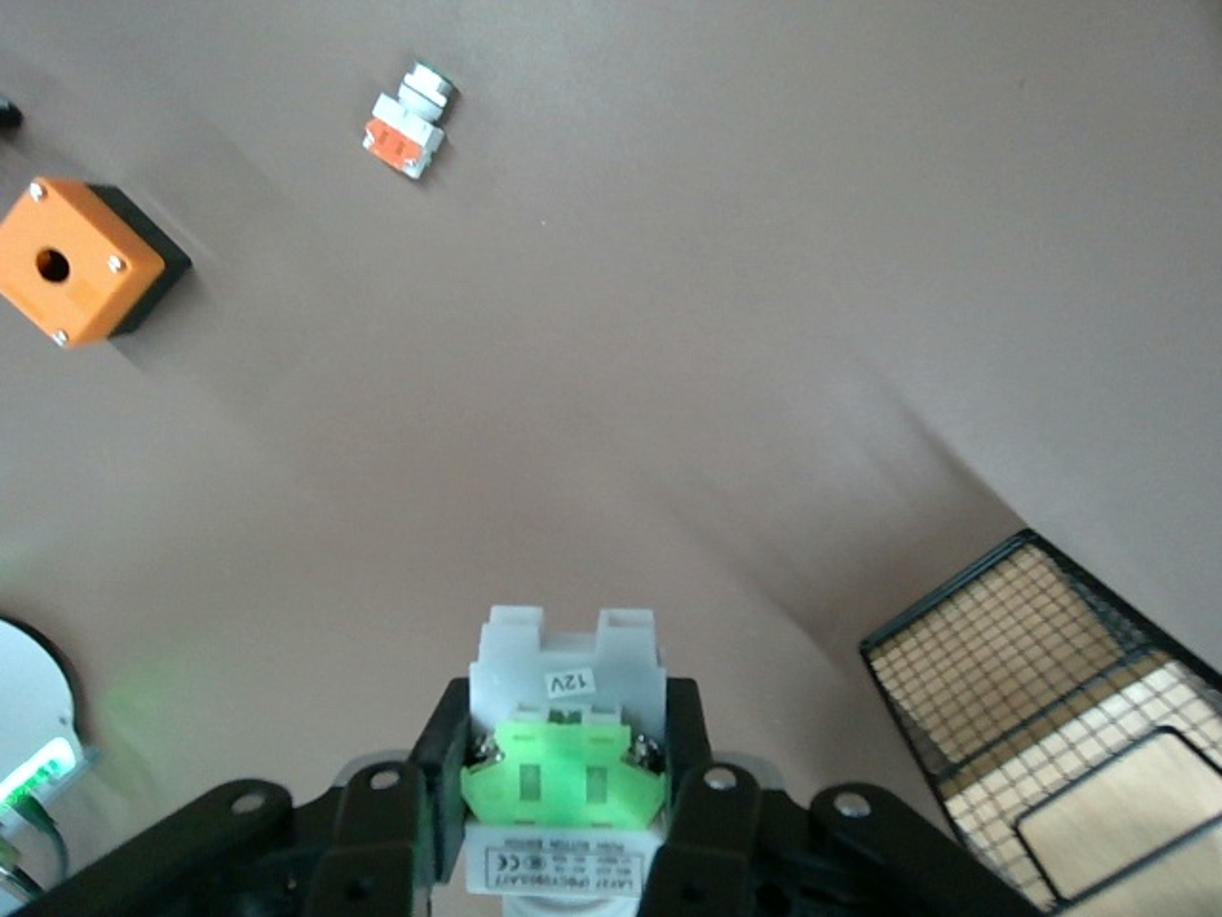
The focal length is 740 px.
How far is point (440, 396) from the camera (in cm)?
53.1
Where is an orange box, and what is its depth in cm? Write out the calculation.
Pixel: (79, 260)
Opposite edges: (27, 316), (130, 201)
Size in the image = sqrt((130 - 27)**2 + (316 - 201)**2) = 154 px
Real size ~ 9.8 cm
Depth = focal length * real size / size in the image = 740 * 9.8 / 154 = 47.1 cm
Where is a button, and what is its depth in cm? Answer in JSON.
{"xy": [564, 738], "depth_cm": 13.3}
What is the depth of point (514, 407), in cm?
53.2
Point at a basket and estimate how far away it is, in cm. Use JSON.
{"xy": [991, 667], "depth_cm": 47.8}
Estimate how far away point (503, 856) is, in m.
0.14
